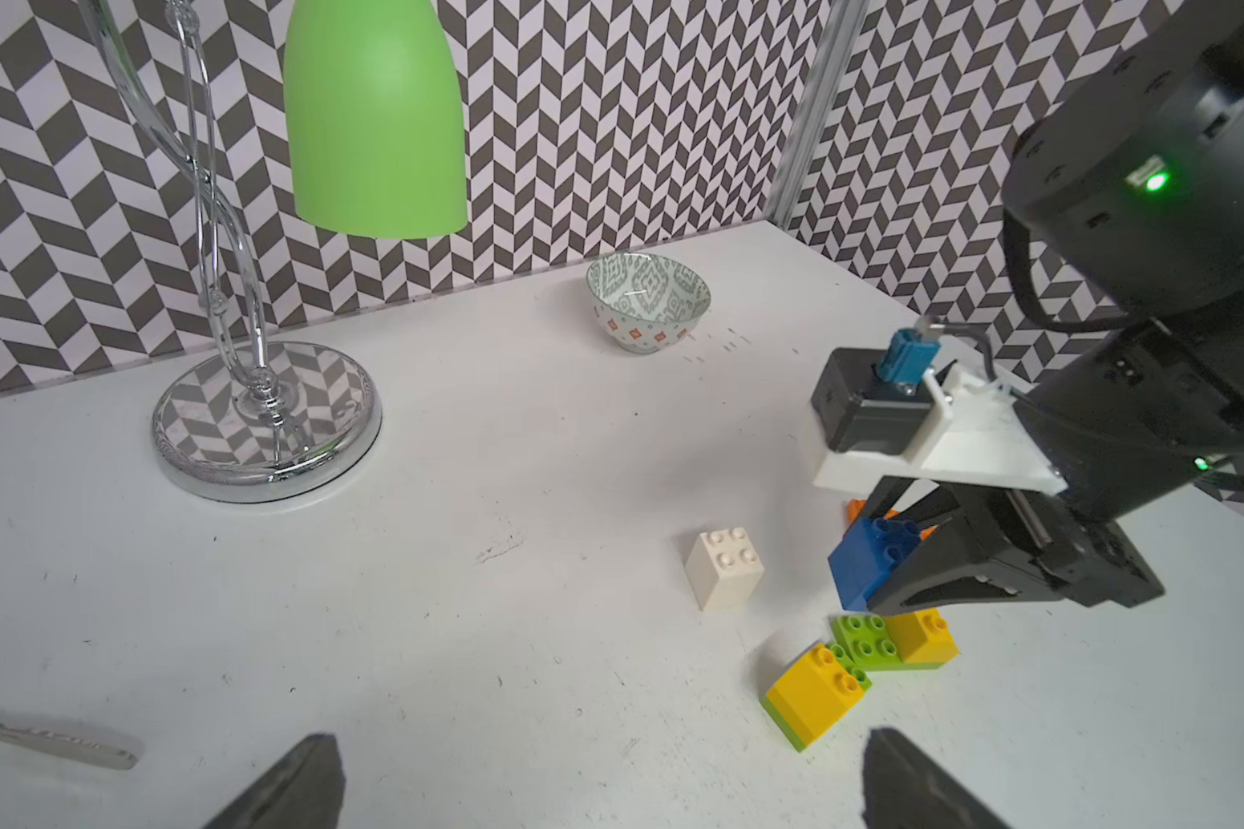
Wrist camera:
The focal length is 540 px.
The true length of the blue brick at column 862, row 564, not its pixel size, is 50mm.
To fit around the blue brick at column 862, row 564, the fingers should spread 32mm.
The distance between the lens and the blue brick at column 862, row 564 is 288mm.
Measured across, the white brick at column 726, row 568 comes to 46mm.
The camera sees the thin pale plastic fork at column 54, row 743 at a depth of 241mm.
